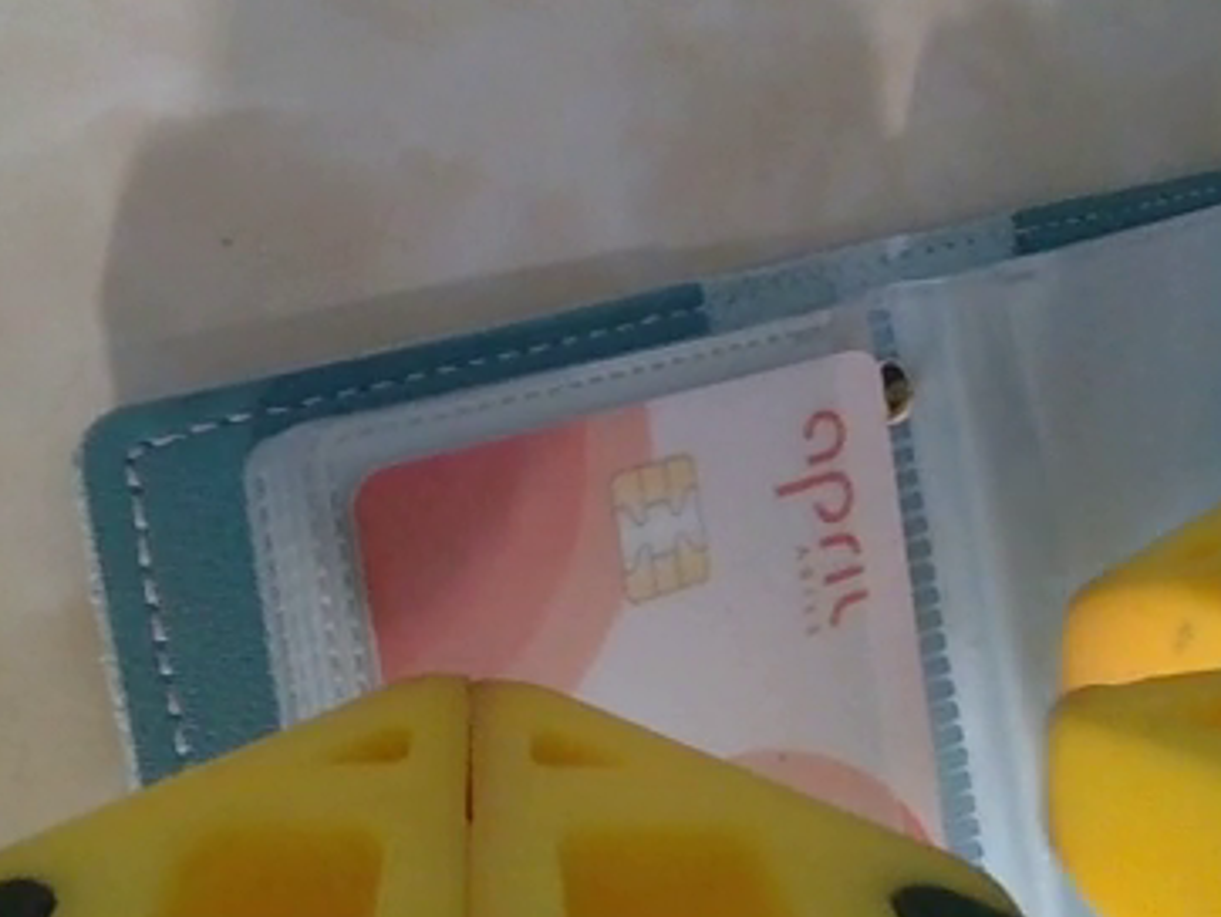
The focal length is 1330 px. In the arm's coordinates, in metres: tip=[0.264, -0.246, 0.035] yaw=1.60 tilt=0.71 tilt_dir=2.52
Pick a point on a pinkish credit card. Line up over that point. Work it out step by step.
Pinkish credit card: at (534, 574)
Spot straight below the gripper: (350, 683)
Gap right in the image ≈ 0.010 m
Gap up in the image ≈ 0.011 m
Image right, in the arm's axes = (cos(yaw), sin(yaw)) = (cos(1.60), sin(1.60)) = (-0.029, 1.000)
Image up, in the arm's axes = (-sin(yaw), cos(yaw)) = (-1.000, -0.029)
Move = gap right × image right + gap up × image up = 0.010 × (-0.029, 1.000) + 0.011 × (-1.000, -0.029) = (-0.011, 0.010) m
Goal = tip + move = (0.264, -0.246) + (-0.011, 0.010) = (0.253, -0.236) m
Length of the move = √((-0.011)² + 0.010²) = 0.015 m
Lined up before the move (within 0.02 m)? 0.015 < 0.02, so yes
